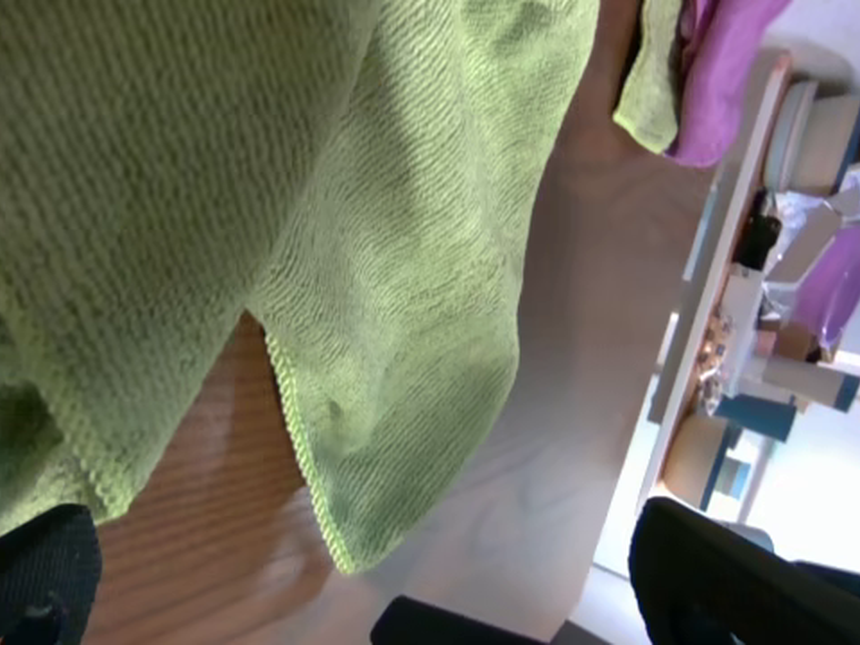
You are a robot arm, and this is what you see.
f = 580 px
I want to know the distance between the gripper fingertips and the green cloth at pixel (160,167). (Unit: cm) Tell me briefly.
About 6.6 centimeters.
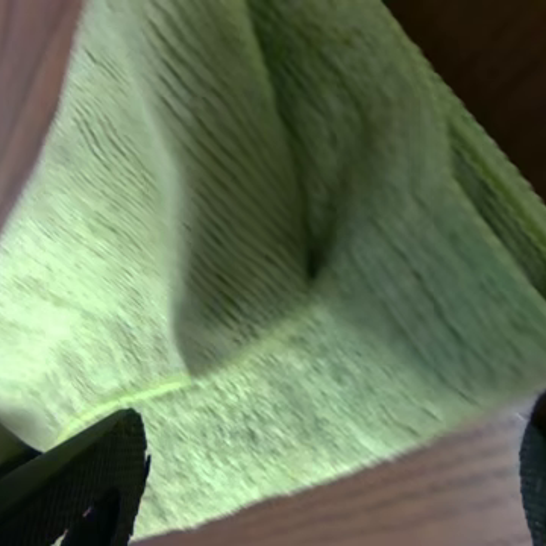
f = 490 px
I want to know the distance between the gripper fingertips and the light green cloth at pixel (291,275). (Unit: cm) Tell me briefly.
About 3.5 centimeters.
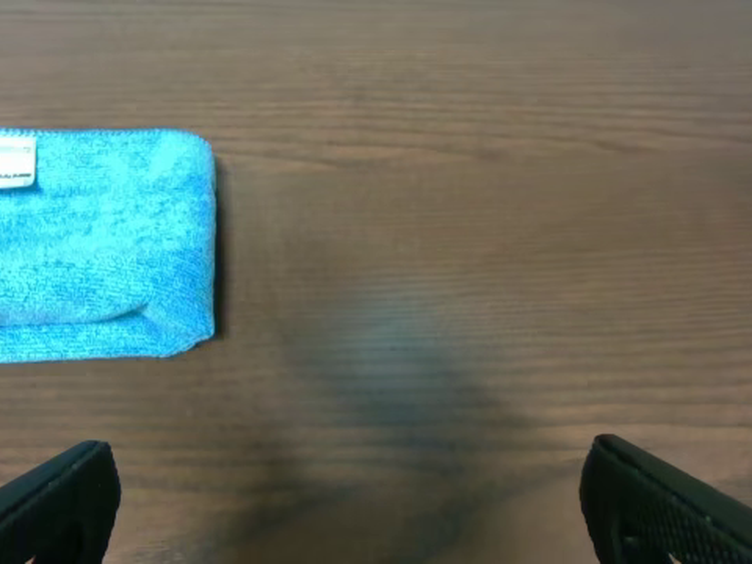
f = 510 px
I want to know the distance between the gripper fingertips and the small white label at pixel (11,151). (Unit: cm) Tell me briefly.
About 24.1 centimeters.
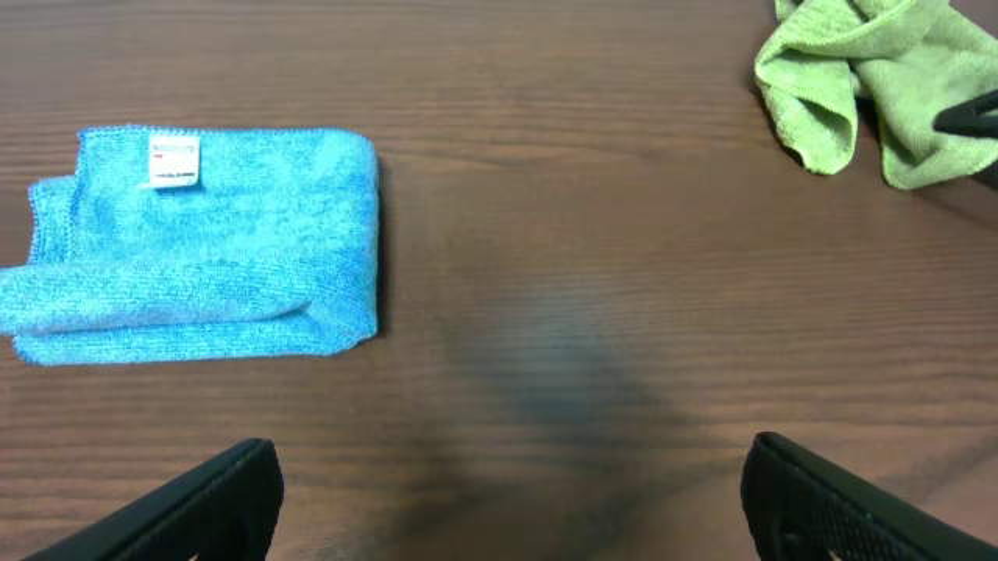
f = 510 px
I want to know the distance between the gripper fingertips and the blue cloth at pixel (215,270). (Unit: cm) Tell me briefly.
About 17.1 centimeters.
